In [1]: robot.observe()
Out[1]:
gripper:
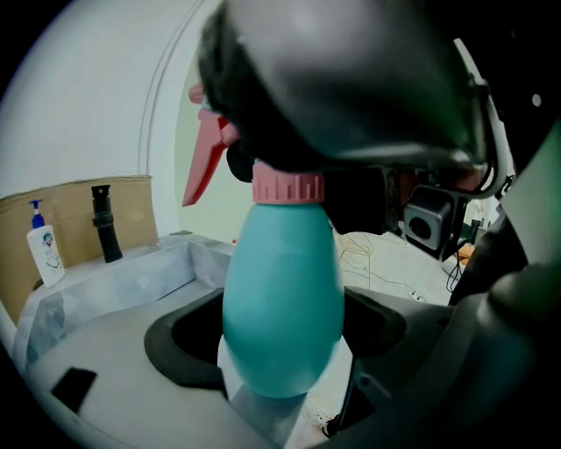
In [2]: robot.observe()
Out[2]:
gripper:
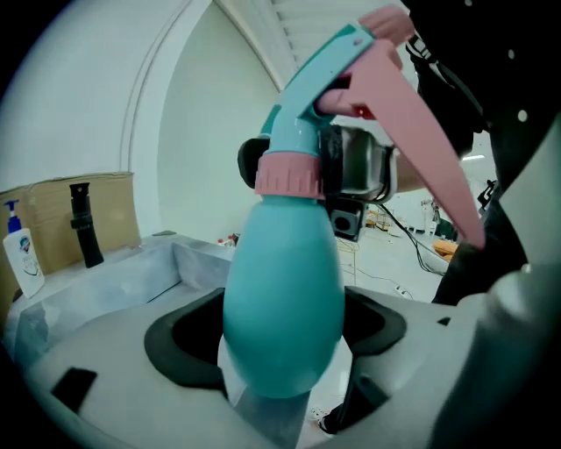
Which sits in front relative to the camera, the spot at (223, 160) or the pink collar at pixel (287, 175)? pink collar at pixel (287, 175)
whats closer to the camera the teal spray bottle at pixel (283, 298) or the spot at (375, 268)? teal spray bottle at pixel (283, 298)
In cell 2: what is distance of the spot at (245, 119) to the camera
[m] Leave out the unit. 1.076
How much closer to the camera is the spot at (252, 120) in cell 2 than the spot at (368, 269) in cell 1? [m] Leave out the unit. 0.370
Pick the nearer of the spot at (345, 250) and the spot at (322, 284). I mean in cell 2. spot at (322, 284)
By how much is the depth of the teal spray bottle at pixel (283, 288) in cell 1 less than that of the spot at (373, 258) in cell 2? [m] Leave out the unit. 1.826
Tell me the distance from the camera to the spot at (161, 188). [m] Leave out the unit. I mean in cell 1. 0.352
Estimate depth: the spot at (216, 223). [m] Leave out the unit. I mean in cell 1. 0.855
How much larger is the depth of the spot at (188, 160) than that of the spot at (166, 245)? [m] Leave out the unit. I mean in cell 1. 0.310
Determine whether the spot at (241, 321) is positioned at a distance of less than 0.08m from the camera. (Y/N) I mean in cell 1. Y
